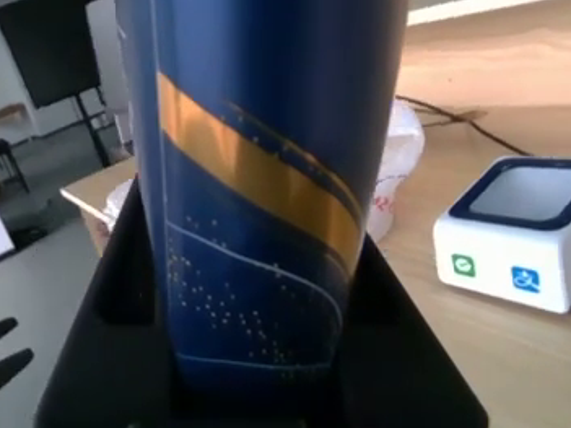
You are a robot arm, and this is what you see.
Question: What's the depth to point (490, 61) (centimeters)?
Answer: 73.1 cm

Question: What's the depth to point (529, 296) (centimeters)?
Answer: 36.8 cm

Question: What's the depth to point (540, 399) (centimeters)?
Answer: 31.2 cm

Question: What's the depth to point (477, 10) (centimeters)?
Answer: 64.4 cm

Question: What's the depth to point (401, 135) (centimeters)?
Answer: 51.5 cm

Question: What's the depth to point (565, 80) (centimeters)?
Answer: 67.2 cm

